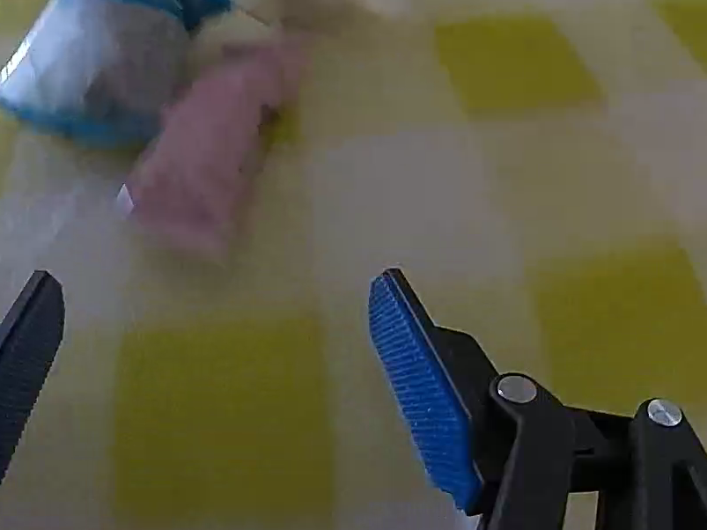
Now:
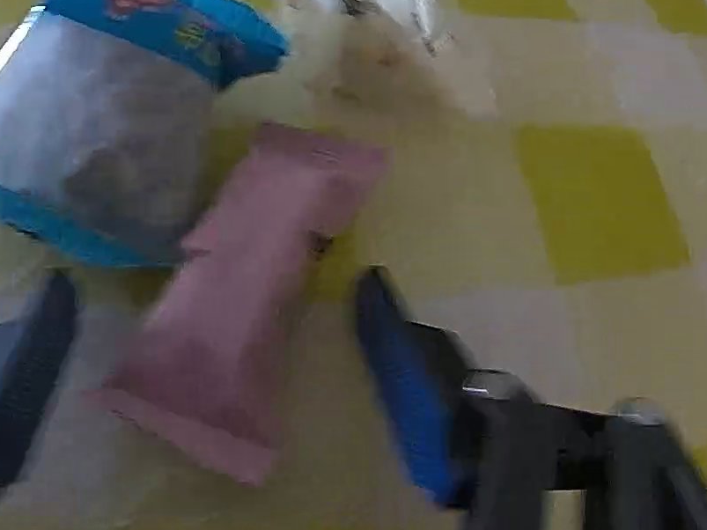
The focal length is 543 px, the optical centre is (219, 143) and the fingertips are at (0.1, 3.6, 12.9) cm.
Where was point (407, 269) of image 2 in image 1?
[340, 130]
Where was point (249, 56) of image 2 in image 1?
out of view
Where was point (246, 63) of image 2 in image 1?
[204, 5]
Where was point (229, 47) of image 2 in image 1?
out of view
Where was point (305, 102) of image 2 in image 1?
[258, 32]
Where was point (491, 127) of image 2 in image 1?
[410, 30]
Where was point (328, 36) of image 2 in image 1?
out of view
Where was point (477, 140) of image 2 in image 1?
[398, 41]
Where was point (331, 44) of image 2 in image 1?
out of view
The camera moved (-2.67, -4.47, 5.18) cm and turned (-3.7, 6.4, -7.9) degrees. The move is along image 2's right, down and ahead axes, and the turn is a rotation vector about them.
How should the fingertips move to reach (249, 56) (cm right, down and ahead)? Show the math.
In image 1: out of view, so can't triangulate
Depth: about 14.0 cm
Right of the camera = (x - centre x) * depth / focal length = (249 - 219) * 14.0 / 543 = 0.8 cm
Down from the camera = (y - centre y) * depth / focal length = (56 - 143) * 14.0 / 543 = -2.2 cm
From the fingertips = (right, down, depth) - fingertips = (0.8, -2.2, 14.0) - (0.1, 3.6, 12.9) = (0.7, -5.8, 1.1) cm
Between the fingers? no
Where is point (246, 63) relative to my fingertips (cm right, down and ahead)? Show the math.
In image 1: (204, 5)
Lens distortion: small
Without the rotation = (204, 5) rotated by (3.7, -6.4, 7.9) degrees = (164, -39)
Parallax in y = -39 - 63 = -102 px
Pixels from centre = -39 - 143 = -182 px
Depth = (focal length * move down - pixels from centre * move ahead) / parallax = (543 * (-4.47) - (-182) * 5.18) / (-102) = (-2427.21 - (-942.76)) / (-102) = -1484.45 / (-102) = 14.6 cm
Right of the camera = (x - centre x) * depth / focal length = (246 - 219) * 14.6 / 543 = 0.7 cm
Down from the camera = (y - centre y) * depth / focal length = (63 - 143) * 14.6 / 543 = -2.2 cm
From the fingertips = (right, down, depth) - fingertips = (0.7, -2.2, 14.6) - (0.1, 3.6, 12.9) = (0.6, -5.8, 1.7) cm
Between the fingers? no
